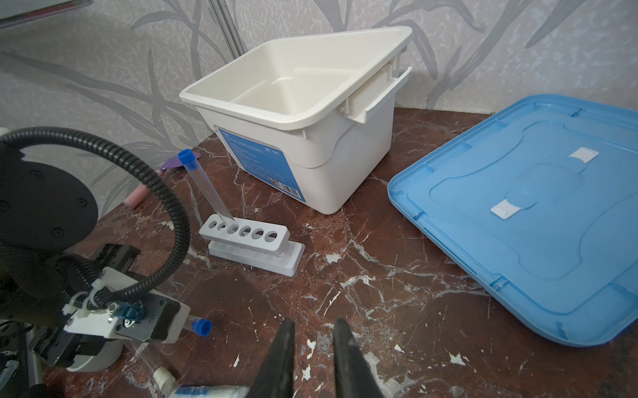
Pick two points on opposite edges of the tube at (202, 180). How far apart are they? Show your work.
Actual size ≈ 11.1 cm
Opposite edges: (182, 151), (232, 224)
Size in pixels = √((232 - 182)² + (224 - 151)²) = 88 px
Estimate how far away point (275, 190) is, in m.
0.430
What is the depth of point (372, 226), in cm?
32.1
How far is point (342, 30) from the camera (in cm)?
51.4
